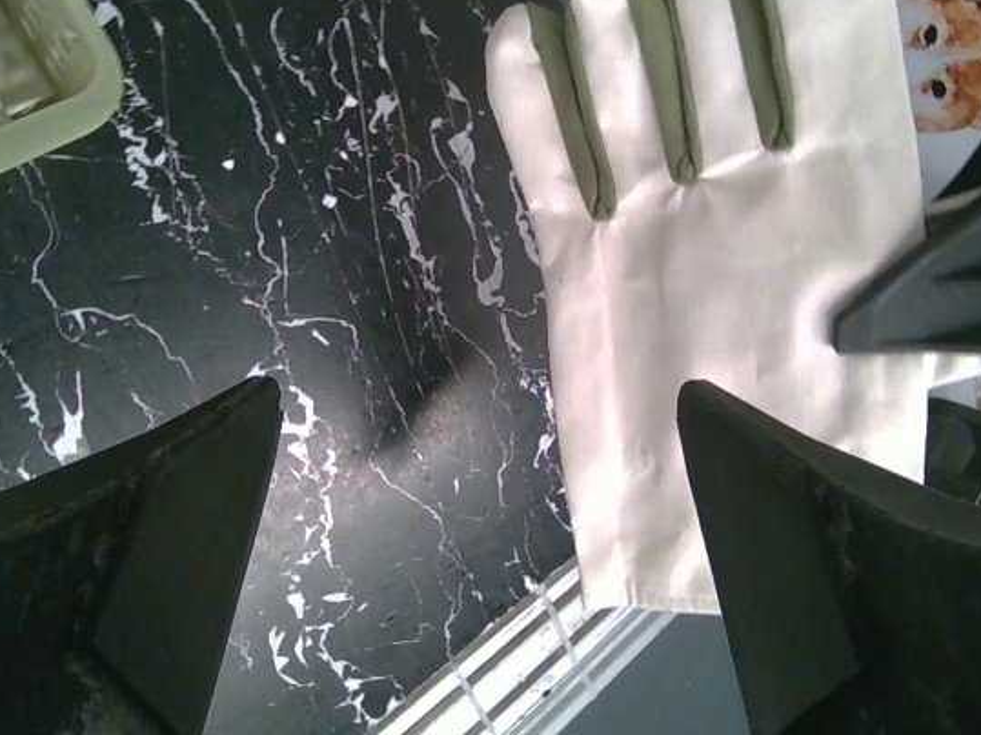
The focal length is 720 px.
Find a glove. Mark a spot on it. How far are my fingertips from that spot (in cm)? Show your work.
Where the fingertips would meet: pixel (477, 394), depth ≈ 14.9 cm
Glove: pixel (710, 139), depth ≈ 24.6 cm
Ahead = object depth - fingertip depth = 24.6 - 14.9 = 9.7 cm
Right of the fingertips ≈ 8.0 cm
Down from the fingertips ≈ -7.6 cm
Straight-line distance = √(ahead² + right² + down²) = √(9.7² + 8.0² + (-7.6)²) = 14.7 cm
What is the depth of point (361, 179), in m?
0.35
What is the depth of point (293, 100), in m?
0.33
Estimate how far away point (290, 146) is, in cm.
32.8
